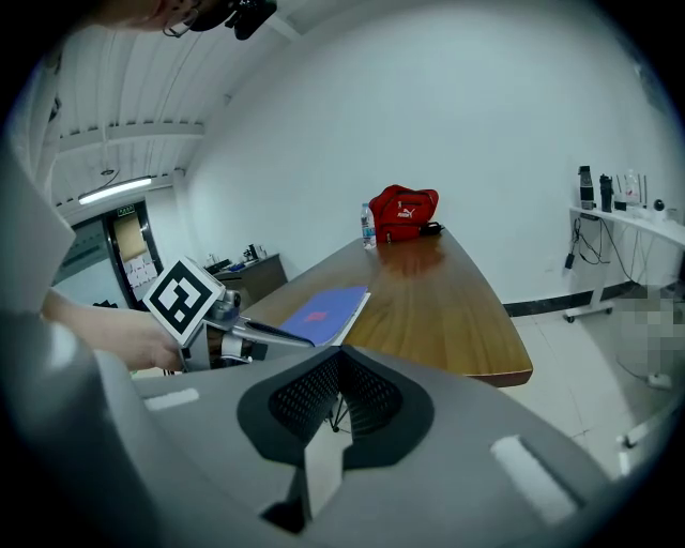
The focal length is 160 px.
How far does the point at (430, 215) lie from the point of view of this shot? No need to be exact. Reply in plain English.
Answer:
Close to 744 mm.
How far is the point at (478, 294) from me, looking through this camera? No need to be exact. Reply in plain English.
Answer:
Roughly 231 mm.
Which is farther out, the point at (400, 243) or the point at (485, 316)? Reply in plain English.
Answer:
The point at (400, 243) is the farther one.
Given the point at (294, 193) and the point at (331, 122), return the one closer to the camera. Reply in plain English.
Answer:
The point at (331, 122) is closest.
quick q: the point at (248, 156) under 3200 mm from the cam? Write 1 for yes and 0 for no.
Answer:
1
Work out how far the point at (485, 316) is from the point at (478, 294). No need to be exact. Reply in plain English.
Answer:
60 mm or so.
